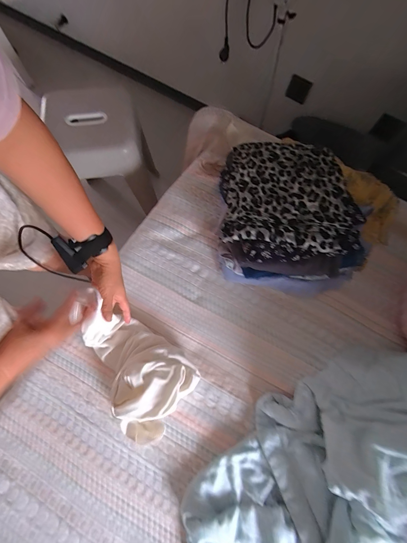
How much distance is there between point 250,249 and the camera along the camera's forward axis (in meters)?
0.508

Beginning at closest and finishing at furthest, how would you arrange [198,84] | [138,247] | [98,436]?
[98,436], [138,247], [198,84]

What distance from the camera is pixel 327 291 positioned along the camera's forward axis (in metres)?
0.584

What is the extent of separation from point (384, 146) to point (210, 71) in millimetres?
749

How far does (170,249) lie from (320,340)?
41.9 centimetres

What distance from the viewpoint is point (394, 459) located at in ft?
1.259

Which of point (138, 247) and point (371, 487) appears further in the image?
point (138, 247)

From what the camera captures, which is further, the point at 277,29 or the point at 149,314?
the point at 277,29

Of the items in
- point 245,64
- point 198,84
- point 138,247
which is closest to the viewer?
point 138,247

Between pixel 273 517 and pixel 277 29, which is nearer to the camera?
pixel 273 517

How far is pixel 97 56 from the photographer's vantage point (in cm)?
140.1

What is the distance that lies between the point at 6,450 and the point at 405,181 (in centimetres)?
117.5

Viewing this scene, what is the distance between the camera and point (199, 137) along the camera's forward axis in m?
0.756

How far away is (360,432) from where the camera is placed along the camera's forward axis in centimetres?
41.8

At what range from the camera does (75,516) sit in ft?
1.484

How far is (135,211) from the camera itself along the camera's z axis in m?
1.165

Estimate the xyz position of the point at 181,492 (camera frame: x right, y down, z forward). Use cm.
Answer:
(-4.3, 42.4, 46.3)

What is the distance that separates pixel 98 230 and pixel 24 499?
530 millimetres

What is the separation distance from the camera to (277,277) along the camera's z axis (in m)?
0.570

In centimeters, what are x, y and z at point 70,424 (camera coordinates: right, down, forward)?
(-27.5, 31.6, 49.9)

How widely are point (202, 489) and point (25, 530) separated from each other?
0.334 metres

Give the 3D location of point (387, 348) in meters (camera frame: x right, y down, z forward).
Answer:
(0.416, 0.175, 0.547)

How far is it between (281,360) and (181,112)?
4.568 feet
